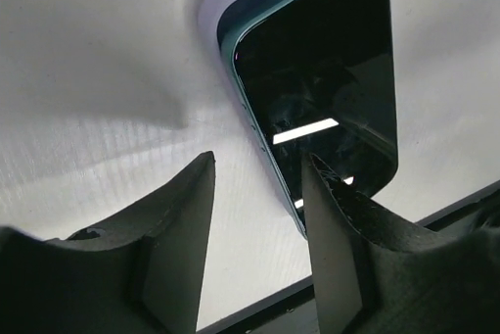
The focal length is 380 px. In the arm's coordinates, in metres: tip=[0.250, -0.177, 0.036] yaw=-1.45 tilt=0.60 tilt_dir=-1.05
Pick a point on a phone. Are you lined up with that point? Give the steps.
Phone: at (303, 41)
Where the gripper would land, going straight down: (221, 130)
Gap right in the image ≈ 0.026 m
Gap up in the image ≈ 0.043 m
Image right, in the arm's axes = (cos(yaw), sin(yaw)) = (cos(-1.45), sin(-1.45)) = (0.121, -0.993)
Image up, in the arm's axes = (-sin(yaw), cos(yaw)) = (0.993, 0.121)
Move = gap right * image right + gap up * image up = 0.026 * (0.121, -0.993) + 0.043 * (0.993, 0.121) = (0.046, -0.021) m
Target = tip + move = (0.250, -0.177) + (0.046, -0.021) = (0.296, -0.198) m
Distance to move = sqrt(0.046^2 + (-0.021)^2) = 0.051 m
Lined up (within 0.02 m)? 0.051 >= 0.02, so no
